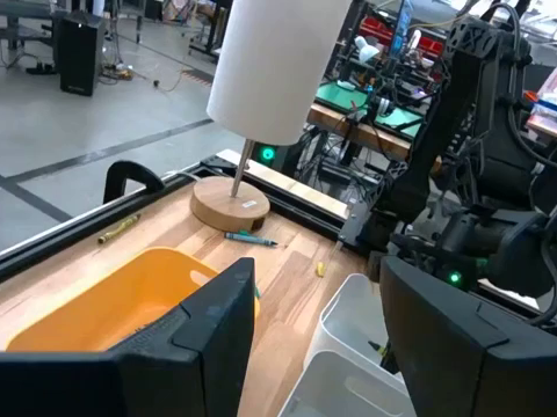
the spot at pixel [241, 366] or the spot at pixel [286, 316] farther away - the spot at pixel [286, 316]
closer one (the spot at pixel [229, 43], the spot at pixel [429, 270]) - the spot at pixel [429, 270]
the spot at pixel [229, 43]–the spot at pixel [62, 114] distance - 277.9 centimetres
